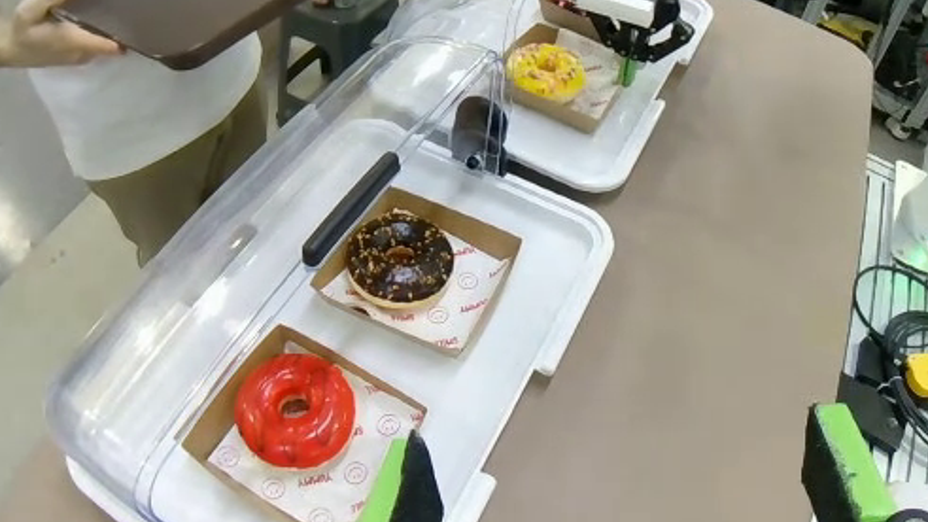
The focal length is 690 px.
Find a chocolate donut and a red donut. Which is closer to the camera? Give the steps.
Chocolate donut: at (397, 258), depth ~ 57.0 cm
Red donut: at (297, 409), depth ~ 48.5 cm
Compare the depths: 48.5 < 57.0
Answer: red donut
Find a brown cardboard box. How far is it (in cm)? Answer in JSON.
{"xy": [503, 244], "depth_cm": 61.8}
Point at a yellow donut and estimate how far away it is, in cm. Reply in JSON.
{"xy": [549, 72], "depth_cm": 77.1}
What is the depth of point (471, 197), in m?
0.65
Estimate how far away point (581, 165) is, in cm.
71.5
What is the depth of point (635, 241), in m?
0.68
